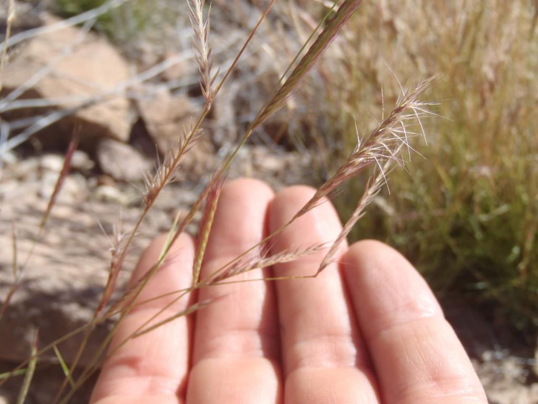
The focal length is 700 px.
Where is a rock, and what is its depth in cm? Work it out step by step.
Position in the image: (174, 127)
Opposite edges: (150, 94), (207, 173)
Size in the image = √((207 − 150)² + (173 − 94)²) = 97 px
True size ≈ 7.5 cm
Depth = focal length × true size ÷ size in the image = 700 × 7.5 ÷ 97 = 54.1 cm
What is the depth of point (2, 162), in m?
0.487
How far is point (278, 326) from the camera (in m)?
0.328
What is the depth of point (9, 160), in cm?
49.2
